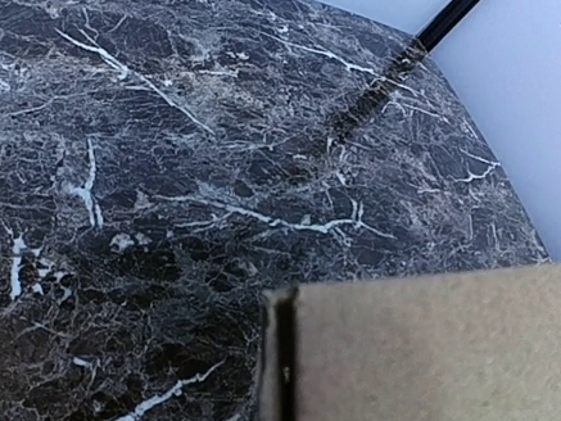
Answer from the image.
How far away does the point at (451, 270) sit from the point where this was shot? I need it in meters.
I'd estimate 0.437 m.

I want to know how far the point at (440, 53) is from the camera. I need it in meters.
Roughly 0.820 m from the viewpoint.

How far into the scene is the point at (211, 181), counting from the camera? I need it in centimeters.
33.4 cm.

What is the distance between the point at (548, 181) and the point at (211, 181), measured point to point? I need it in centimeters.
61.0 cm or so.

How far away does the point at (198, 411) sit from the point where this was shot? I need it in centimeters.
Its depth is about 23.9 cm.

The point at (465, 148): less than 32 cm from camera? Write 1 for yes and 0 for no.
0

